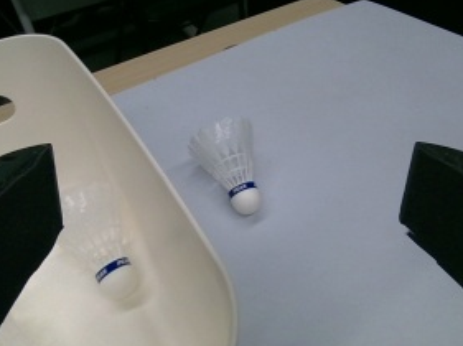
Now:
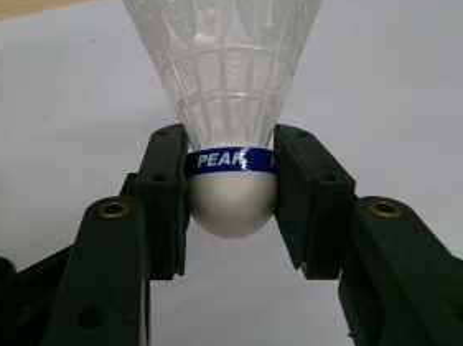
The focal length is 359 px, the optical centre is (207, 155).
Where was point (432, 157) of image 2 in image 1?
[358, 138]
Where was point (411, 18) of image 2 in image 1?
[334, 67]
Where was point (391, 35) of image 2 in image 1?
[324, 78]
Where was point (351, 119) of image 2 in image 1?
[310, 126]
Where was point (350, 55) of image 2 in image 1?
[302, 92]
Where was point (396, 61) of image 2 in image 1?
[330, 92]
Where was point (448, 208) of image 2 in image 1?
[371, 160]
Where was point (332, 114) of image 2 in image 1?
[298, 125]
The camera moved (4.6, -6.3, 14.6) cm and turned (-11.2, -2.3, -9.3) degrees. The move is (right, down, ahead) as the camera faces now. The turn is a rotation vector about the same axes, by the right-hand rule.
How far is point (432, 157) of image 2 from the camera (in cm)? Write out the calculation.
Match in image 1: (358, 138)
Lens distortion: small
With the camera's turn undone = (358, 138) rotated by (11.2, 2.3, 9.3) degrees = (385, 93)
Shift in y = 93 - 157 = -64 px
Pixels from centre = 93 - 155 = -62 px
Depth = (focal length × move down - pixels from centre × move ahead) / shift = (359 × (-6.3) - (-62) × 14.6) / (-64) = (-2261.7 - (-905.2)) / (-64) = -1356.5 / (-64) = 21.2 cm
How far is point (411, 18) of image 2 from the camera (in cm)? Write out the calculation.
Match in image 1: (334, 67)
Lens distortion: small
With the camera's turn undone = (334, 67) rotated by (11.2, 2.3, 9.3) degrees = (379, 11)
Shift in x = 379 - 411 = -32 px
Pixels from centre = 379 - 207 = 172 px
Depth = (focal length × move right - pixels from centre × move ahead) / shift = (359 × 4.6 - 172 × 14.6) / (-32) = (1651.4 - 2511.2) / (-32) = -859.8 / (-32) = 26.9 cm
